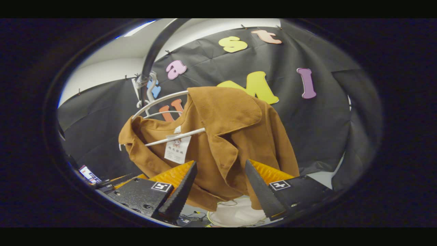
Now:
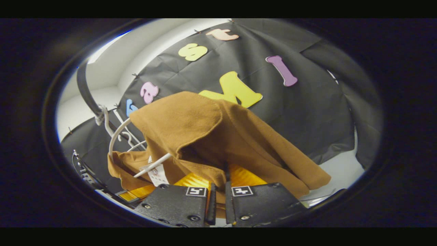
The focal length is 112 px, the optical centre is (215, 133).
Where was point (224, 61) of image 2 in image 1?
[258, 60]
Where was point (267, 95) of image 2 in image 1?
[283, 100]
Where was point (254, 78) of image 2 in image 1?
[279, 83]
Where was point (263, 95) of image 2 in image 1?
[279, 99]
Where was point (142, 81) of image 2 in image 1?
[172, 58]
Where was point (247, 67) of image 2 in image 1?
[277, 71]
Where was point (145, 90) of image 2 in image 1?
[172, 67]
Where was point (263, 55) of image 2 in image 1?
[296, 65]
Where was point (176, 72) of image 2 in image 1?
[209, 58]
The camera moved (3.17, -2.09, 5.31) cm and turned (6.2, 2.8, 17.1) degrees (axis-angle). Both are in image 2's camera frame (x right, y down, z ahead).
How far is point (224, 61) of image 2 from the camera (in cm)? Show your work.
Same point in image 1: (258, 60)
Lens distortion: too large to triangulate
Estimated depth ≈ 66.2 cm
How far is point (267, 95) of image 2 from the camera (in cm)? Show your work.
Same point in image 1: (283, 100)
Lens distortion: too large to triangulate
Estimated depth ≈ 66.3 cm
